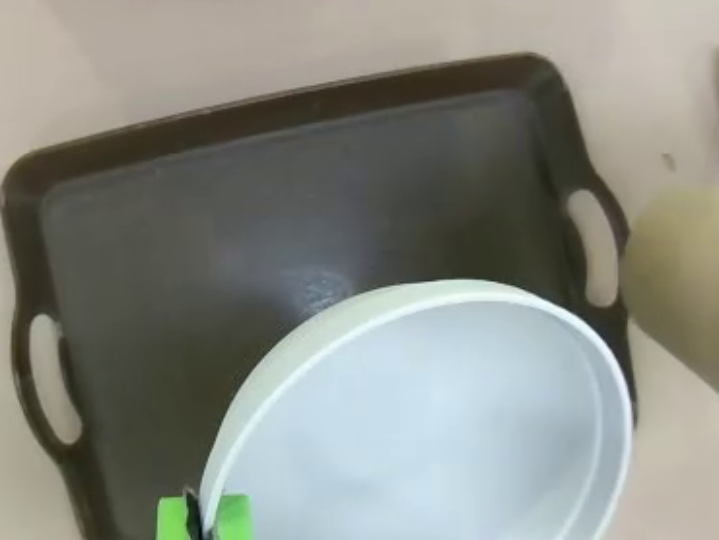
### For the log: distance between the bowl @ x=432, y=443 and the point at x=311, y=103? I need it in centimeters. Answer in a sentence.
In the real scene, the bowl @ x=432, y=443 and the point at x=311, y=103 are separated by 32 centimeters, point to point.

### Depth estimate for the bowl @ x=432, y=443, please. I need it in centimeters. Answer in a sentence.
The range from the camera to the bowl @ x=432, y=443 is 18 centimeters.

### Which of the point at x=467, y=492 and the point at x=203, y=123 is at the front, depth-wise? Answer in a sentence.
In this photo, of the point at x=467, y=492 and the point at x=203, y=123, the one closer to the camera is the point at x=467, y=492.

### At what distance from the camera does the point at x=131, y=61 appear? I need it in centimeters. Answer in a sentence.
The picture puts the point at x=131, y=61 at a depth of 45 centimeters.

### Tell me the distance between the point at x=131, y=61 and the point at x=467, y=492. I need it in centimeters. Answer in a sentence.
The Euclidean distance from the point at x=131, y=61 to the point at x=467, y=492 measures 38 centimeters.

### please estimate depth for the point at x=100, y=175
I need it in centimeters. Answer in a sentence.
Looking through the camera, the point at x=100, y=175 is about 44 centimeters away.

### Guess how far the point at x=311, y=103 is from the lens. I need it in centimeters. Answer in a sentence.
The distance between the lens and the point at x=311, y=103 is 45 centimeters.

### Distance, the point at x=203, y=123 to the point at x=113, y=88? I need it in centimeters. Answer in a sentence.
The segment joining the point at x=203, y=123 and the point at x=113, y=88 has a length of 7 centimeters.

